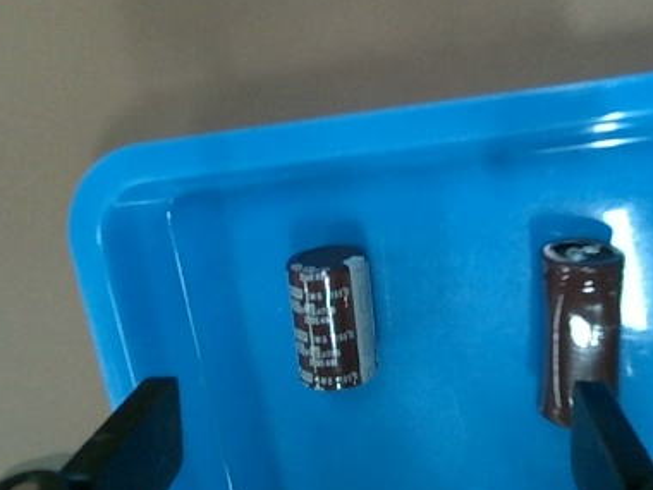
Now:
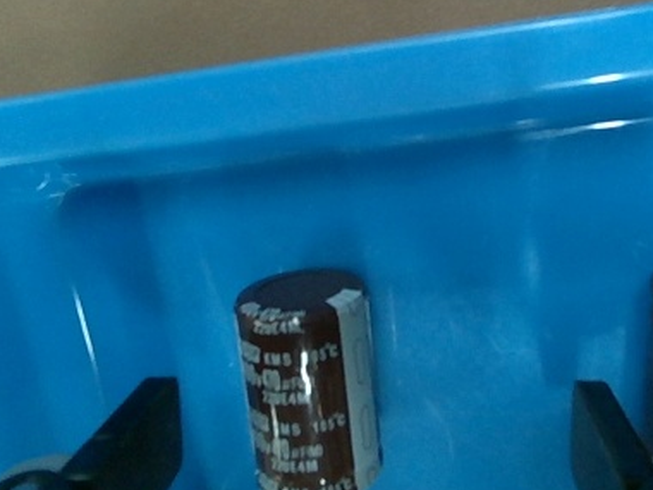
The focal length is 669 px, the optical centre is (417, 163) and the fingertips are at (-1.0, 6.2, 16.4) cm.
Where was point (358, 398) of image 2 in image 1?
[362, 322]
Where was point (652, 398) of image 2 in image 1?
[542, 322]
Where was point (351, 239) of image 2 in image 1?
[358, 225]
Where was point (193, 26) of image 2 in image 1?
[257, 92]
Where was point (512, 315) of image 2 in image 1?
[458, 271]
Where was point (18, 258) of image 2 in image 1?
[146, 238]
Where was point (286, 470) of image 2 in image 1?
[318, 365]
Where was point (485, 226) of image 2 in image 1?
[440, 216]
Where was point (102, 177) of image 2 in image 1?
[200, 188]
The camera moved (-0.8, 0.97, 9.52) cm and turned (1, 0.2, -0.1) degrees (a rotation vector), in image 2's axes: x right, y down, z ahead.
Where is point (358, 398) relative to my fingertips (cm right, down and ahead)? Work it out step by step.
In image 1: (362, 322)
Lens distortion: small
Without the rotation = (362, 322) rotated by (-1, -0.2, 0.1) degrees = (359, 334)
Disparity in y = 334 - 398 = -64 px
Pixels from centre = 334 - 163 = 171 px
Depth = (focal length · move down - pixels from centre · move ahead) / disparity = (669 · 0.97 - 171 · 9.52) / (-64) = (648.93 - 1627.92) / (-64) = -978.99 / (-64) = 15.3 cm
Right of the camera = (x - centre x) · depth / focal length = (358 - 417) · 15.3 / 669 = -1.3 cm
Down from the camera = (y - centre y) · depth / focal length = (398 - 163) · 15.3 / 669 = 5.4 cm
From the fingertips = (right, down, depth) - fingertips = (-1.3, 5.4, 15.3) - (-1.0, 6.2, 16.4) = (-0.3, -0.8, -1.1) cm
If I closed now, would that point be between the fingertips? yes
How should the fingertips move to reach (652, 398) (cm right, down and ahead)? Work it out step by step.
In image 1: (542, 322)
Lens distortion: small
Without the rotation = (542, 322) rotated by (-1, -0.2, 0.1) degrees = (540, 334)
Disparity in x = 540 - 652 = -112 px
Pixels from centre = 540 - 417 = 123 px
Depth = (focal length · move right - pixels from centre · move ahead) / disparity = (669 · (-0.8) - 123 · 9.52) / (-112) = (-535.2 - 1170.96) / (-112) = -1706.16 / (-112) = 15.2 cm
Right of the camera = (x - centre x) · depth / focal length = (652 - 417) · 15.2 / 669 = 5.3 cm
Down from the camera = (y - centre y) · depth / focal length = (398 - 163) · 15.2 / 669 = 5.3 cm
From the fingertips = (right, down, depth) - fingertips = (5.3, 5.3, 15.2) - (-1.0, 6.2, 16.4) = (6.3, -0.9, -1.2) cm
If I closed now, would that point be between the fingertips? no
